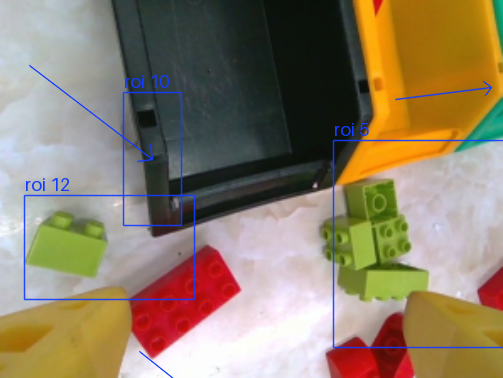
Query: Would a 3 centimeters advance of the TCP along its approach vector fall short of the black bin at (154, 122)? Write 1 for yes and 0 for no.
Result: 1
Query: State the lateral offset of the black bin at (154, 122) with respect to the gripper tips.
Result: Just about 4.5 centimeters to the left.
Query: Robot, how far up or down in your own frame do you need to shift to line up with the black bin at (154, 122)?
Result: That's 3.0 centimeters up, gripper frame.
